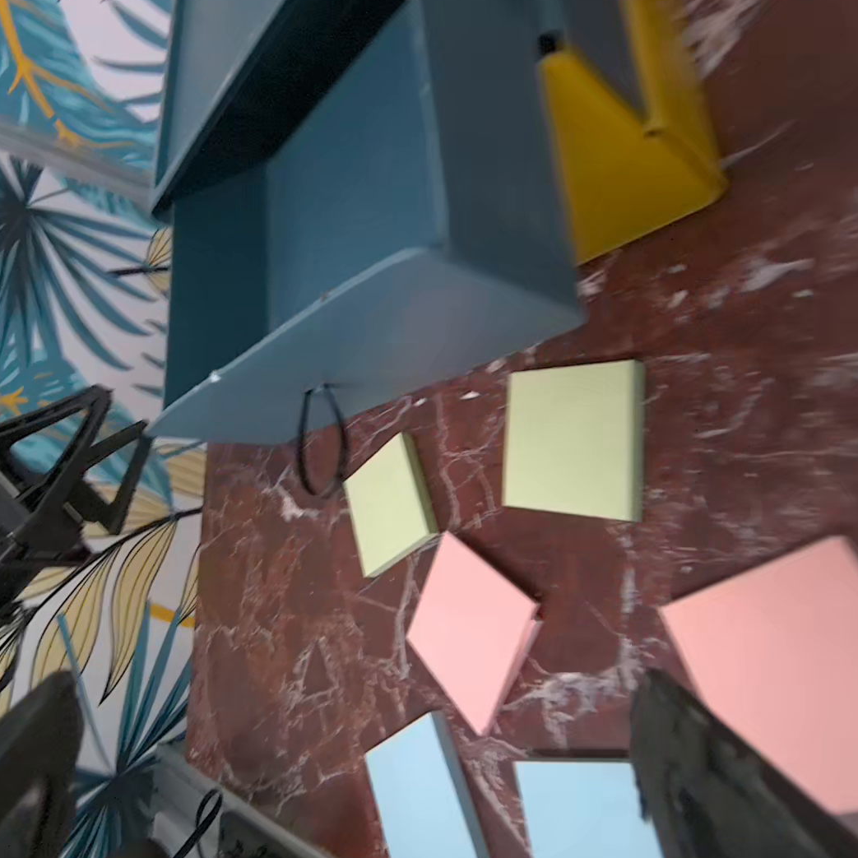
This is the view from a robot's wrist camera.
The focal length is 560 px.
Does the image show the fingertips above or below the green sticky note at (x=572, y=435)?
The fingertips appear below the green sticky note at (x=572, y=435) in the image.
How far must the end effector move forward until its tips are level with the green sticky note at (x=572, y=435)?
Still 8.1 in.
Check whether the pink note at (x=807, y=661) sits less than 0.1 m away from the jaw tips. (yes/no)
No
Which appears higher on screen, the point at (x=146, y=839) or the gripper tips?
In the photo, the gripper tips appear higher than the point at (x=146, y=839).
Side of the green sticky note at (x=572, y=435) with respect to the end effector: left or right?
Right, that's it.
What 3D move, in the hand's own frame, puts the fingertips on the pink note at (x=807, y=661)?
It's 6.9 in right, 3.9 in down and 3.4 in forward in the gripper's frame.
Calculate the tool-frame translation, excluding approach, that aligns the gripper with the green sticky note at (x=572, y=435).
Shift 4.8 in right and 3.0 in down.
